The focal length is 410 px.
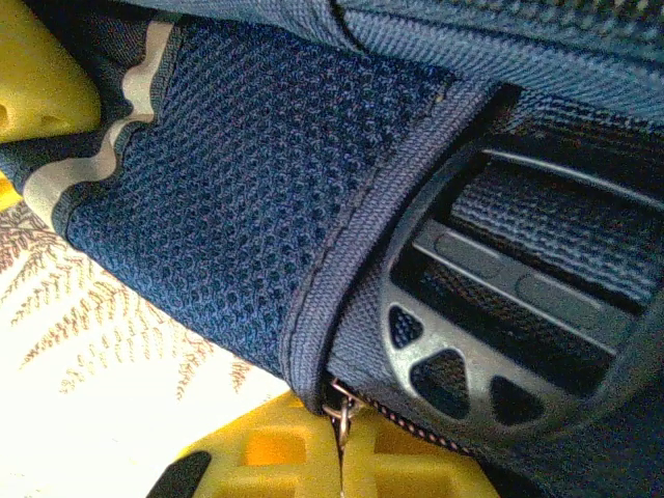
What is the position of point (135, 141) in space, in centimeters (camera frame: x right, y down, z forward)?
(-4.8, -2.6, 9.6)

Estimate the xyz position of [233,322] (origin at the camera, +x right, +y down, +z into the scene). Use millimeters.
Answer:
(-19, 13, 74)

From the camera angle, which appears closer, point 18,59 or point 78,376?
point 18,59

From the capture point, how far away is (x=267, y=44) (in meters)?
0.08

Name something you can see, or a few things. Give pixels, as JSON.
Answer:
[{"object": "grey plastic buckle", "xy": [498, 332]}]

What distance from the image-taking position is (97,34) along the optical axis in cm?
9.9

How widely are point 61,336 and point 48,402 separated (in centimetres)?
2.2

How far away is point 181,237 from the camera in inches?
3.28

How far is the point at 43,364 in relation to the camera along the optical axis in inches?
5.54

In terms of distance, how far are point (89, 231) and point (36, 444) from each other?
3.41 inches

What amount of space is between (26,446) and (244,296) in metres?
0.12

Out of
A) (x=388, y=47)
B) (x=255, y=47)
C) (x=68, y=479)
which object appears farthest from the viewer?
(x=68, y=479)

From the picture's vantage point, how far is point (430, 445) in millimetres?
68

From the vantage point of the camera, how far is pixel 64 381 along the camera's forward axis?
0.14 meters

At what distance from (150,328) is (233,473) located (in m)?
0.09

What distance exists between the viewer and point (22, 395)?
13.8 cm

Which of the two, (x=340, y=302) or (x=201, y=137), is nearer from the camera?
(x=340, y=302)

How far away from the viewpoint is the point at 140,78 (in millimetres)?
96
